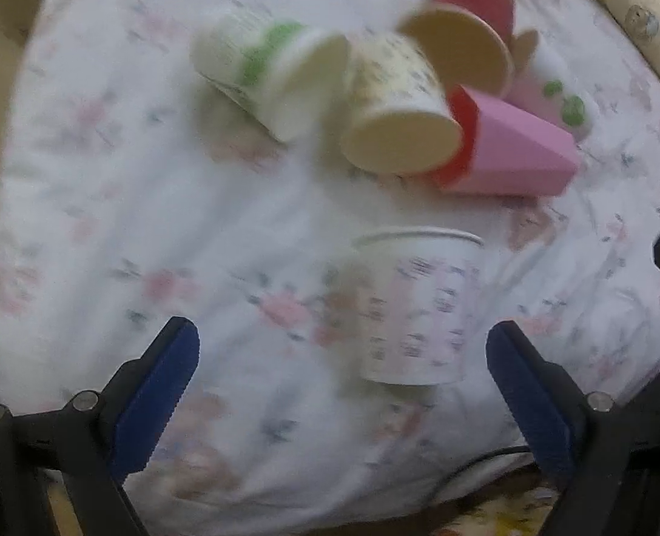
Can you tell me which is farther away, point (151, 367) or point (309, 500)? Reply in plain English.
In terms of distance to the camera, between point (151, 367) and point (309, 500) the larger belongs to point (309, 500).

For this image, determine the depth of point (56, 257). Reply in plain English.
From the lens, point (56, 257) is about 17.4 cm away.

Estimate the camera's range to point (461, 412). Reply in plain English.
Point (461, 412) appears at a camera distance of 20.3 cm.

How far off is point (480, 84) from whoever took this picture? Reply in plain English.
Point (480, 84) sits 20.6 cm from the camera.

